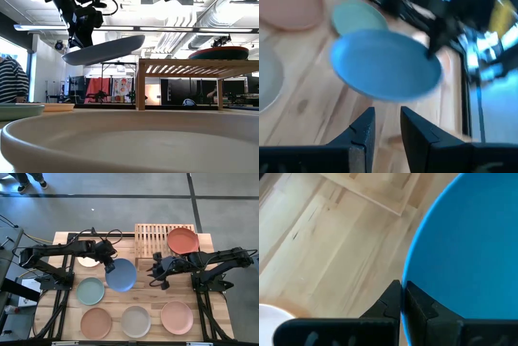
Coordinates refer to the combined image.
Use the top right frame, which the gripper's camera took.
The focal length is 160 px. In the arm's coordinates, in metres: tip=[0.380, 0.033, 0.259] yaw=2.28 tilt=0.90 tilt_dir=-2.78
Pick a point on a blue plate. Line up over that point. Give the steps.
Blue plate: pixel (385, 64)
Going straight down, the gripper lands at: (328, 148)
Error right in the image ≈ 0.063 m
Error up in the image ≈ 0.135 m
Image right, in the arm's axes = (cos(yaw), sin(yaw)) = (cos(2.28), sin(2.28)) = (-0.651, 0.759)
Image up, in the arm's axes = (-sin(yaw), cos(yaw)) = (-0.759, -0.651)
Move = error right · image right + error up · image up = 0.063 · (-0.651, 0.759) + 0.135 · (-0.759, -0.651) = (-0.143, -0.040) m
New position = tip + move = (0.380, 0.033) + (-0.143, -0.040) = (0.237, -0.007) m
Length of the move = √((-0.143)² + (-0.040)²) = 0.148 m
Lined up already (within 0.02 m)? 0.148 ≥ 0.02, so no
